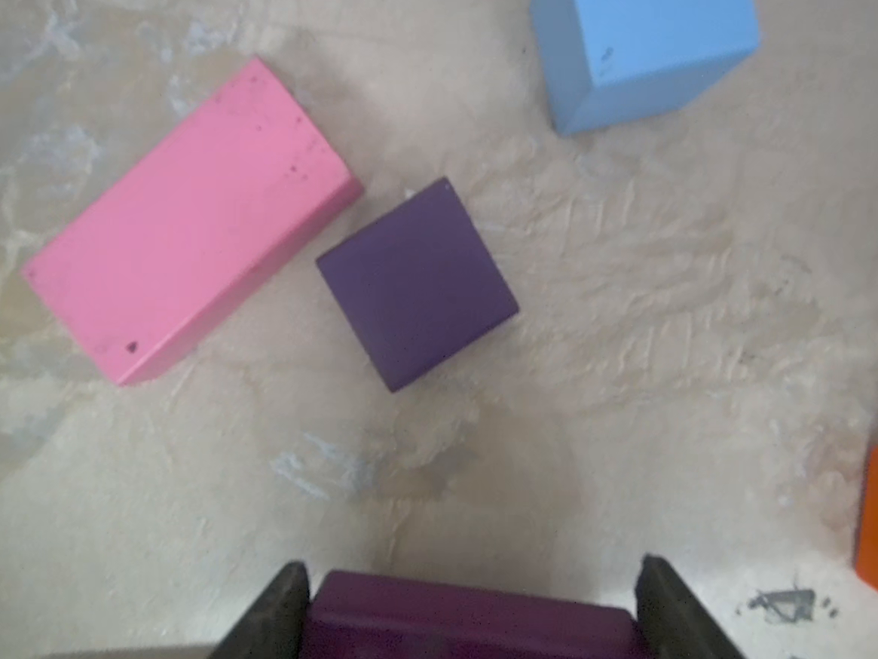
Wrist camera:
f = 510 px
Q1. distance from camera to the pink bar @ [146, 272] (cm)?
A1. 10.0

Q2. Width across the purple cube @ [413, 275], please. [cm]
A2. 3.0

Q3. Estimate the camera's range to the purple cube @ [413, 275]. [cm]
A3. 10.1

